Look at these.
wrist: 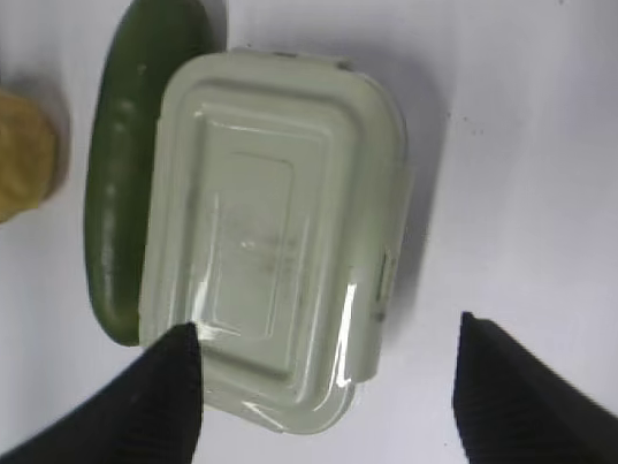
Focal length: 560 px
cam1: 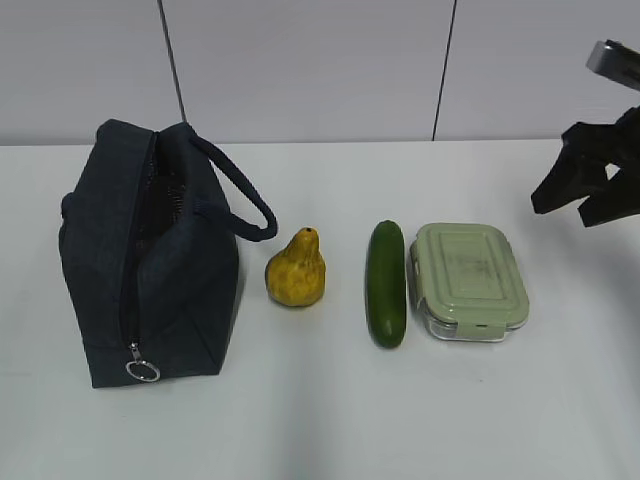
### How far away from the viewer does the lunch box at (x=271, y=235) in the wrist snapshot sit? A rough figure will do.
Approx. 22 centimetres.

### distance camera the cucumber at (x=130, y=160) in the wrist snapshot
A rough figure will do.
Approx. 26 centimetres.

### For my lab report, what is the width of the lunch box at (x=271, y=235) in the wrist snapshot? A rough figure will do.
Approx. 11 centimetres.

